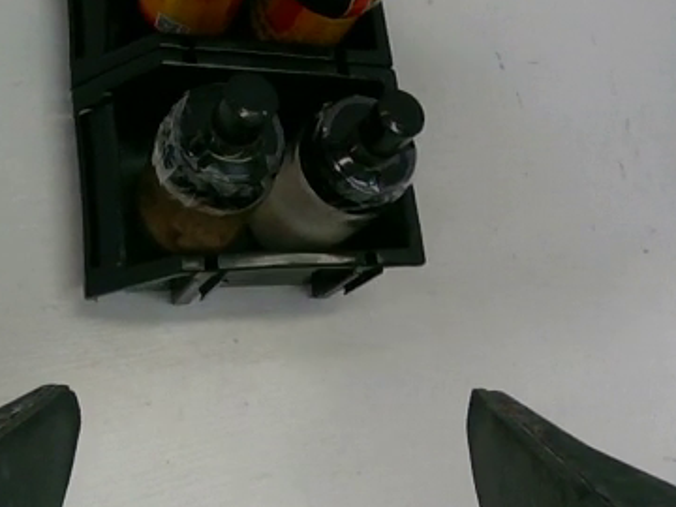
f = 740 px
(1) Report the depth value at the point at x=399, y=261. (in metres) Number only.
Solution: 0.410
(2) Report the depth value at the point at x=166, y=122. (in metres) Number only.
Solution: 0.353
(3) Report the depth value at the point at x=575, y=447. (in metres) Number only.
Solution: 0.109
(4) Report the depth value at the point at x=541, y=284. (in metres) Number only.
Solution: 0.546
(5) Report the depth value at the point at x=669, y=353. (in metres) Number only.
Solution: 0.576
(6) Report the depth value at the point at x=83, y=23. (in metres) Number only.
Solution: 0.424
